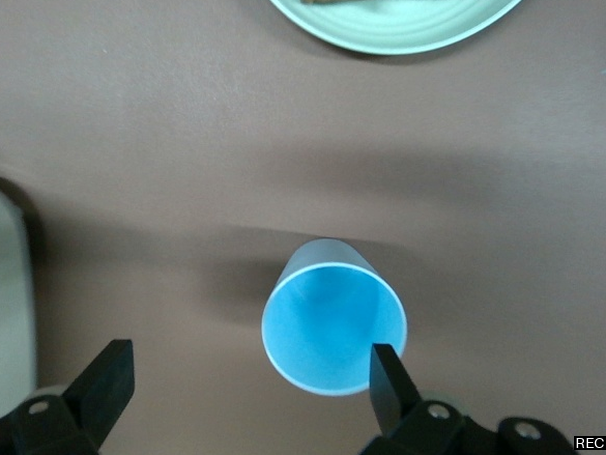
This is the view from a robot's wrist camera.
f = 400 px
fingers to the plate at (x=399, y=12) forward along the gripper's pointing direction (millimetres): 99
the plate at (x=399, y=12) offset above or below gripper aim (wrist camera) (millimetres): up: 178
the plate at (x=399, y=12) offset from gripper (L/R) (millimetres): right: 86
